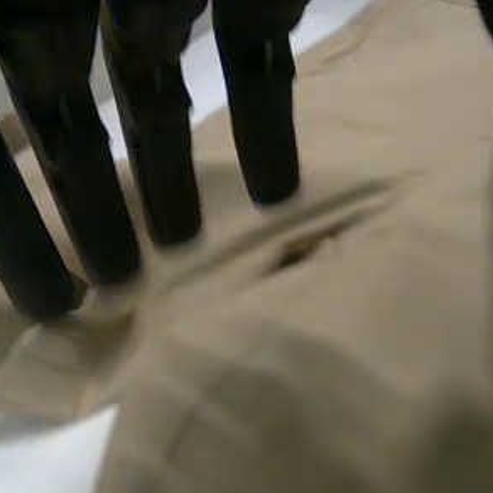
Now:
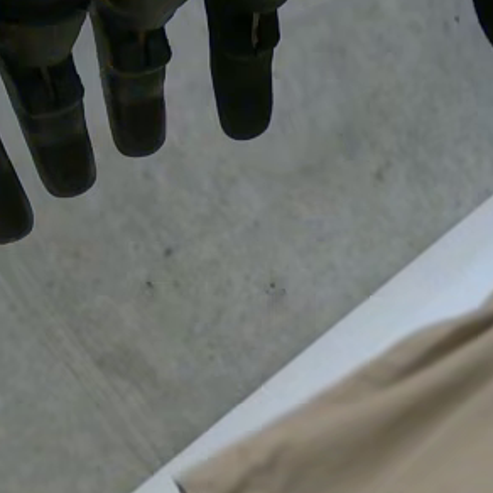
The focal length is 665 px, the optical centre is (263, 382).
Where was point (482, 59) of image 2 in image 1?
out of view
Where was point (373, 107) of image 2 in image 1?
out of view
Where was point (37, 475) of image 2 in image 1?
out of view
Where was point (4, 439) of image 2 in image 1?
out of view
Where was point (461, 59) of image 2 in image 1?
out of view
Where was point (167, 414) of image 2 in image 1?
out of view
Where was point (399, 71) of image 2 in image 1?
out of view
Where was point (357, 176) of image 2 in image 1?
out of view
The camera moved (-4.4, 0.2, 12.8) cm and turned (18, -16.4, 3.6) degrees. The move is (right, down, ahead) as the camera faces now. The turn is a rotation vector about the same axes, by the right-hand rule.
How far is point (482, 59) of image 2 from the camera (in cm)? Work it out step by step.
Match in image 1: out of view, so can't triangulate
Estimated depth ≈ 85.3 cm
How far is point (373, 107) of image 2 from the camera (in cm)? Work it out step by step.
Match in image 1: out of view, so can't triangulate
Estimated depth ≈ 77.8 cm
